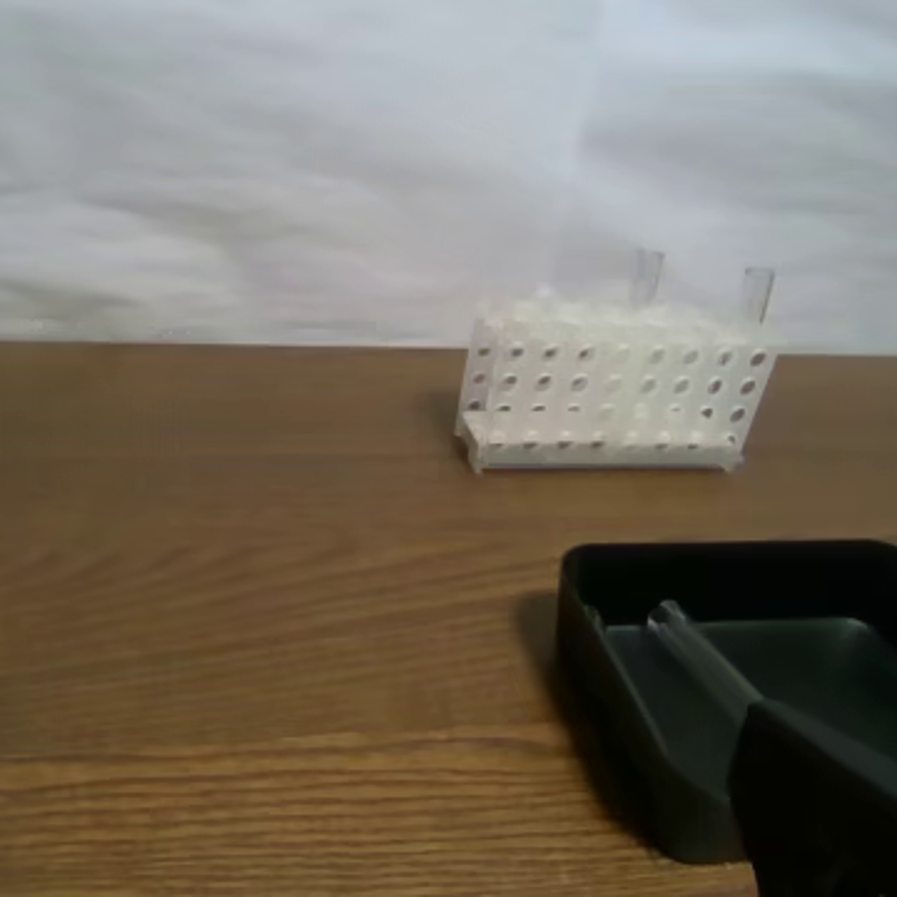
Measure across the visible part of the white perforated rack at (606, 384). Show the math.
Real span ~ 18.8 cm
Edges: (466, 363), (772, 360)
Apparent span = sqrt((772 - 466)**2 + (363 - 360)**2) = 306 px
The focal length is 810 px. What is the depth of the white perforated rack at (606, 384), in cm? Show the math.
Depth = focal length * real span / apparent span = 810 * 18.8 / 306 = 49.8 cm
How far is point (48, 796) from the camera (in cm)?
28.1
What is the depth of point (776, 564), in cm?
37.3
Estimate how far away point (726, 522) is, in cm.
47.0
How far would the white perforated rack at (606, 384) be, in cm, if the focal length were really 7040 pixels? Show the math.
Depth = focal length * real span / apparent span = 7040 * 18.8 / 306 = 432.5 cm
